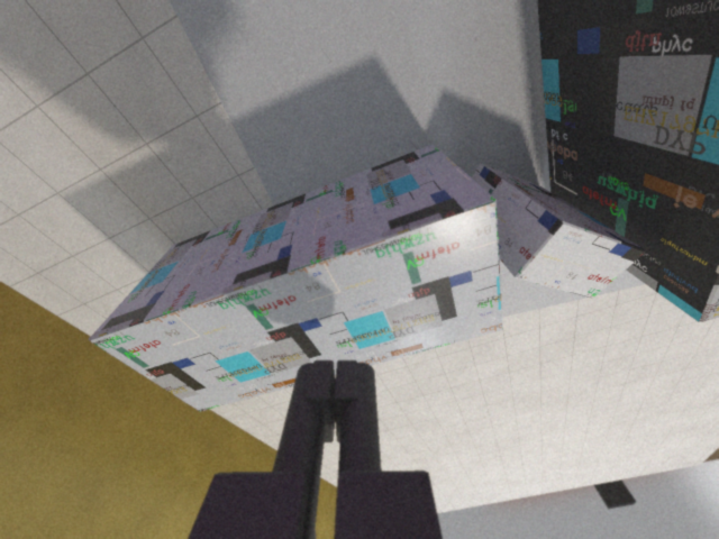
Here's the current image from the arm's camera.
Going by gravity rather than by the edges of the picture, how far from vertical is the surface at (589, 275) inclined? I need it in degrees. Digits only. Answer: 90
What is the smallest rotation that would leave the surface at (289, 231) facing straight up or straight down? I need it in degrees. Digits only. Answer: 90
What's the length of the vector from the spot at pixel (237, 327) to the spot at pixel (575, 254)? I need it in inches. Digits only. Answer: 6.4
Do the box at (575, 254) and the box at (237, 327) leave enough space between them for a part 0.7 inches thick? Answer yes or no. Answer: no
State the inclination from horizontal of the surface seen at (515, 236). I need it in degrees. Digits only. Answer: 90
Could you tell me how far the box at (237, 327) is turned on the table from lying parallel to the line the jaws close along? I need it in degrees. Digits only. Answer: 20
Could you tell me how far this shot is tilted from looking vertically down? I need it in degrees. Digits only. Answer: 37
